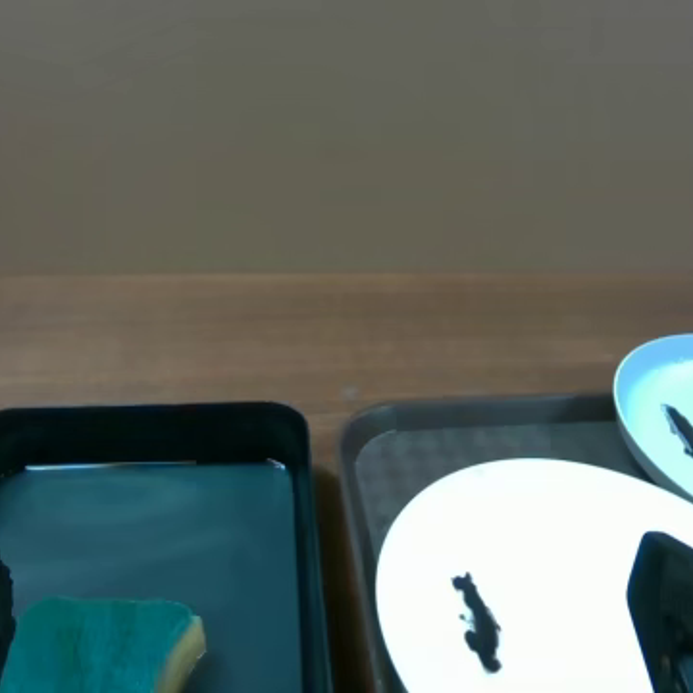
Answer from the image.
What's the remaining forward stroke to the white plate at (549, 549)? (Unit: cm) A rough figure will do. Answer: Ignoring sideways offset, the white plate at (549, 549) is ahead of the fingertips along the gripper's pointing direction by 16cm.
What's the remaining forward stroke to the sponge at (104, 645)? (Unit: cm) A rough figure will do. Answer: Ignoring sideways offset, the sponge at (104, 645) is ahead of the fingertips along the gripper's pointing direction by 9cm.
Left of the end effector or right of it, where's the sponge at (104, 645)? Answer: The sponge at (104, 645) lies to the gripper's left.
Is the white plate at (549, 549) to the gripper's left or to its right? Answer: To grasp the white plate at (549, 549), the jaws have to slide right.
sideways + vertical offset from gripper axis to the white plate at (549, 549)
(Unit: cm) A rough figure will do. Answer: The sideways and vertical offset from the gripper's axis to the white plate at (549, 549) is 12cm right and 16cm down.
